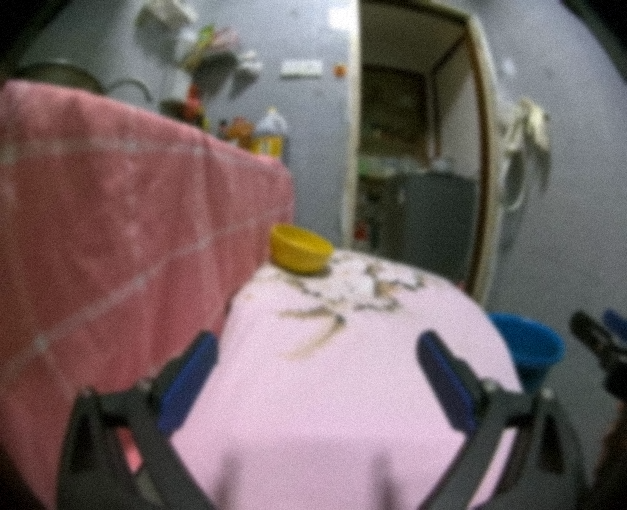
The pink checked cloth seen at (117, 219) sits 13cm from the camera.
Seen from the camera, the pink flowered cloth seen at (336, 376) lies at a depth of 23cm.
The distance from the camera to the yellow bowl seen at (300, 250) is 45cm.
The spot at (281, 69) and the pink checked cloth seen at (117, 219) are 103cm apart.
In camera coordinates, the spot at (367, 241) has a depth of 189cm.
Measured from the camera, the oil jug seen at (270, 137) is 73cm away.
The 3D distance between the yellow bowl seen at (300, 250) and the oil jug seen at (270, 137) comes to 51cm.
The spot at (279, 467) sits 13cm from the camera.
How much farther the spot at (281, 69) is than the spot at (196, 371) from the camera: 69cm.
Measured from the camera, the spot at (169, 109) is 71cm away.
